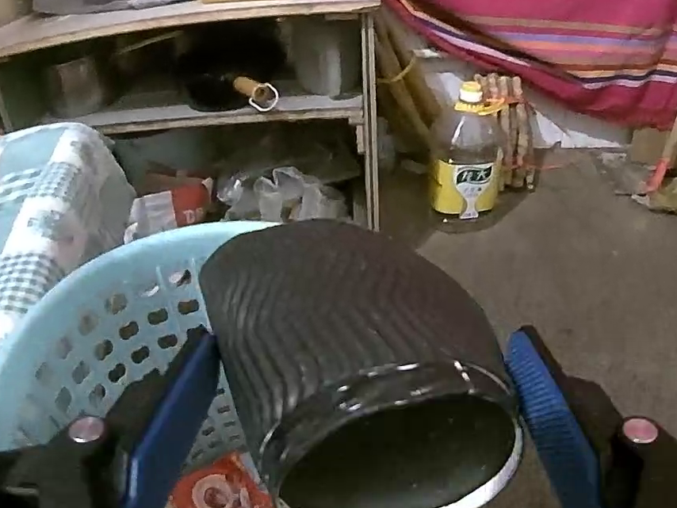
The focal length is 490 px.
For the oil bottle at (467,141), the width is 16 centimetres.
The straight-line distance between the black ribbed cup at (365,369) and the light blue basket at (114,323) is 26 centimetres.
Seen from the camera, the black ribbed cup lies at a depth of 8 centimetres.
For the light blue basket versus the oil bottle at (467,141), the deeper object is the oil bottle.
The real-world length of the oil bottle at (467,141) comes to approximately 34 centimetres.
